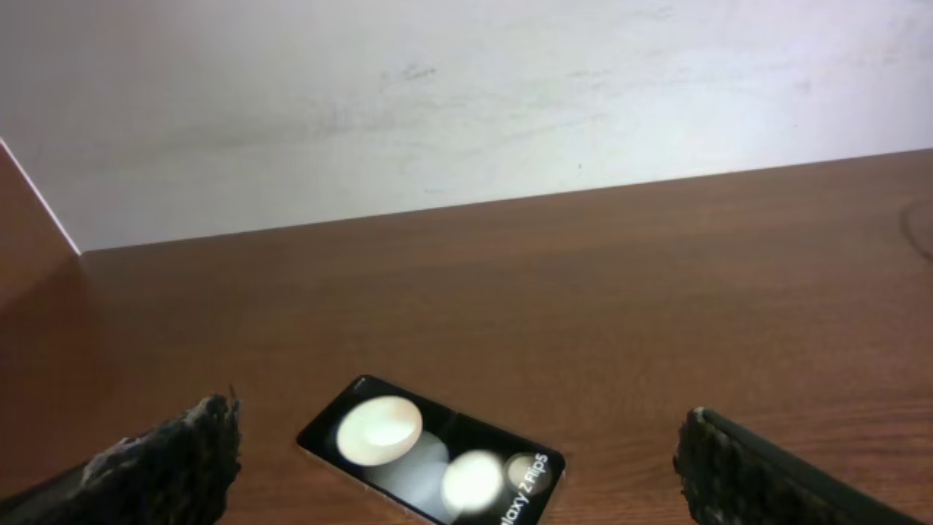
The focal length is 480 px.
**Robot, is the phone under 500 millimetres from your finger tips? Return a boolean.**
true

